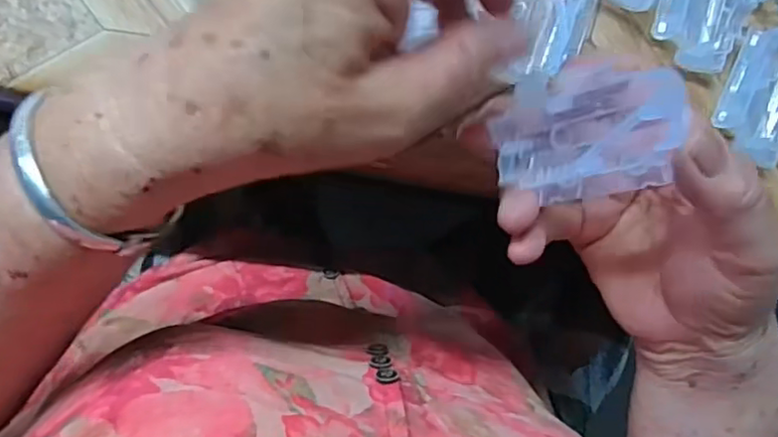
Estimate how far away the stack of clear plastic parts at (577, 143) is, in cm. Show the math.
Opposite edges: (489, 134), (689, 134)
Actual size: about 7.0 cm
Size in the image = 689 - 489 = 200 px
Focal length: about 620 px
Distance from the camera = focal length * actual size / size in the image = 620 * 7.0 / 200 = 21.7 cm
